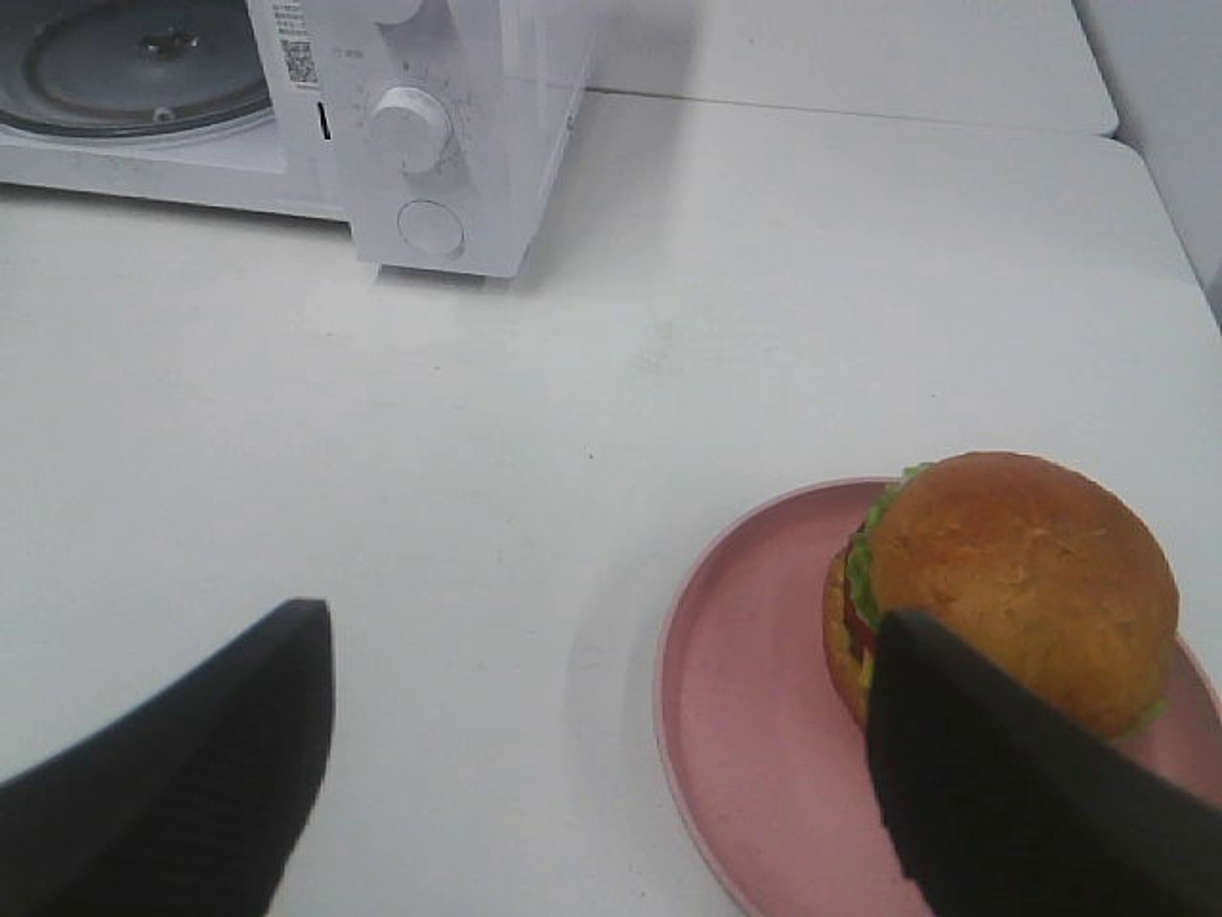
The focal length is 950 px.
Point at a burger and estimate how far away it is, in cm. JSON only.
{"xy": [1003, 595], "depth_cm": 28.5}
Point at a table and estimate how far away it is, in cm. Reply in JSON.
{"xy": [575, 423], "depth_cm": 47.9}
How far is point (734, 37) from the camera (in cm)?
75.9
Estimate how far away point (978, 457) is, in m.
0.327
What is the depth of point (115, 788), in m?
0.071
